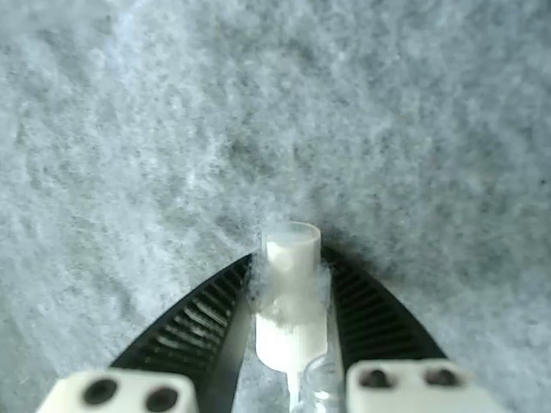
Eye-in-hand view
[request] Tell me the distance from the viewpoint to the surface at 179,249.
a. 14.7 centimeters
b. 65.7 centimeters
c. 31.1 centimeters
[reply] a. 14.7 centimeters
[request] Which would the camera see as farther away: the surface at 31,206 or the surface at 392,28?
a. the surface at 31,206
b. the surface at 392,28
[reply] a. the surface at 31,206
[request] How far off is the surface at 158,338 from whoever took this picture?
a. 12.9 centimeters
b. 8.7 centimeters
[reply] b. 8.7 centimeters
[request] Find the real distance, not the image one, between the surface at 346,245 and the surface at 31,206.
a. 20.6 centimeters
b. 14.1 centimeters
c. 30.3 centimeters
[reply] b. 14.1 centimeters
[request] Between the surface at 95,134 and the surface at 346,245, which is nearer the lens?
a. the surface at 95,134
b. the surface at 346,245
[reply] b. the surface at 346,245
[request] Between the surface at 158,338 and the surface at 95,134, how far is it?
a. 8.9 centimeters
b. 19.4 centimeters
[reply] a. 8.9 centimeters
